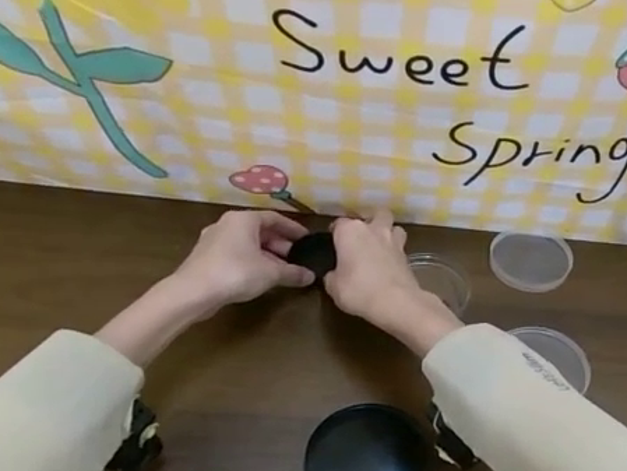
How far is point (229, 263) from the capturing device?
48.6 cm

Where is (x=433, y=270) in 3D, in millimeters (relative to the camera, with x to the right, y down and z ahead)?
(100, 32, 575)

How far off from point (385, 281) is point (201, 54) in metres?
0.195

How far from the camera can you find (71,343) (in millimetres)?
399

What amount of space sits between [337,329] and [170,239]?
0.588ft

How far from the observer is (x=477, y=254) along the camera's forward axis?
601 millimetres

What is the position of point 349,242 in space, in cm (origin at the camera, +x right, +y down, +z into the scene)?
(2.6, 0.6, 49.8)

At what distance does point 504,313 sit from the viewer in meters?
0.556

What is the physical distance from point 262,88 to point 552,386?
0.295 meters

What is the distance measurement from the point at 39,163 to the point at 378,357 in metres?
0.332

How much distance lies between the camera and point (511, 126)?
1.613ft

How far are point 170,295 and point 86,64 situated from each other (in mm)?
193

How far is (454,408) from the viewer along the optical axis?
37.0 cm

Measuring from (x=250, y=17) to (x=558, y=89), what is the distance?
0.198 metres

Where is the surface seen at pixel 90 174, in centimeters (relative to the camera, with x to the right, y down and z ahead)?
(-18.0, -5.2, 65.2)

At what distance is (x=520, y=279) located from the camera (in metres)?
0.581

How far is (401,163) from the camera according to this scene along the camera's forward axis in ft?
1.809

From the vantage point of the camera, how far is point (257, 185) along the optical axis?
0.613 metres
